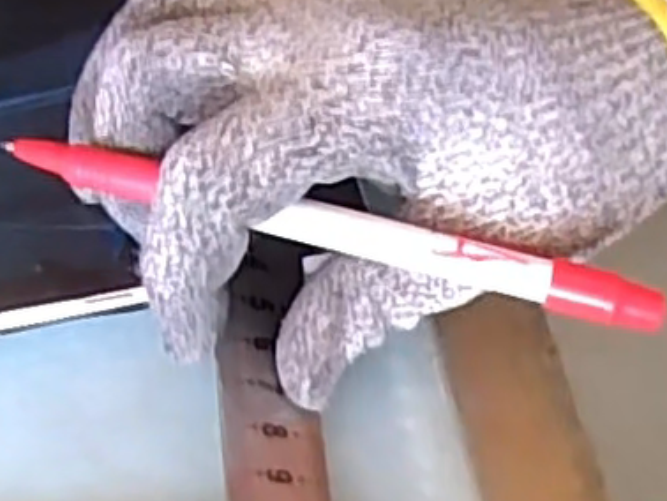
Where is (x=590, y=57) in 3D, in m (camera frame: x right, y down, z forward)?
(0.053, -0.040, 0.235)

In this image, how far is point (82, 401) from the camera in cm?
25.5

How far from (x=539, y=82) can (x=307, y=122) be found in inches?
1.94

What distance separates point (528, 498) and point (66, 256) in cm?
11.9

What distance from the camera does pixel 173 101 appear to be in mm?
234

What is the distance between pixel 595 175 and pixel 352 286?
5.5cm

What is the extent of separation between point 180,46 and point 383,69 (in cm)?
4.5

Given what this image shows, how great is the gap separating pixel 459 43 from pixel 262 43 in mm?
41

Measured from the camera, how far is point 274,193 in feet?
0.705

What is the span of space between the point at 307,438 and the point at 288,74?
0.258 feet

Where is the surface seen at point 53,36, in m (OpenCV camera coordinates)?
(-0.076, -0.058, 0.293)

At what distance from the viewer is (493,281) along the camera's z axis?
0.228 meters

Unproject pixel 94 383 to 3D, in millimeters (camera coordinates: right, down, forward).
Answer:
(-56, 31, 258)

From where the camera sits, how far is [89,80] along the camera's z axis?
0.835 feet

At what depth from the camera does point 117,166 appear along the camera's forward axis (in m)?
0.237

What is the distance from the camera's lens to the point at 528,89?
0.228 metres

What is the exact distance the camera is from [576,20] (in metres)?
0.240

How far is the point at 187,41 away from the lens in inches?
9.12
